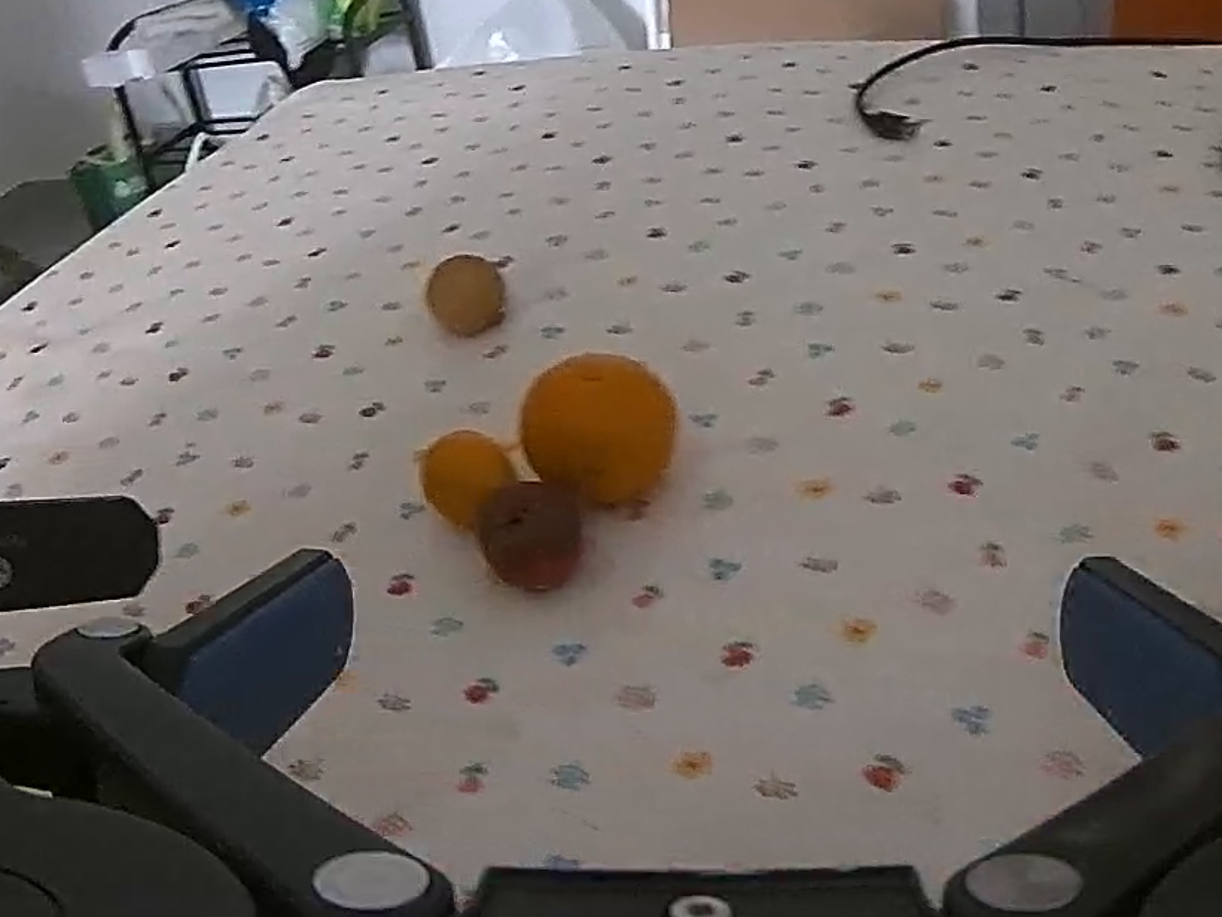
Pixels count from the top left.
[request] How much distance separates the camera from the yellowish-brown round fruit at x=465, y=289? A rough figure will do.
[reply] 349mm
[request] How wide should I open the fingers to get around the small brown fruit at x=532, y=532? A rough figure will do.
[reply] 23mm
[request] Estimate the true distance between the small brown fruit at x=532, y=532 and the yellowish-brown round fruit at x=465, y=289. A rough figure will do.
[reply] 125mm
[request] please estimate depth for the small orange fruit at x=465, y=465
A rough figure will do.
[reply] 266mm
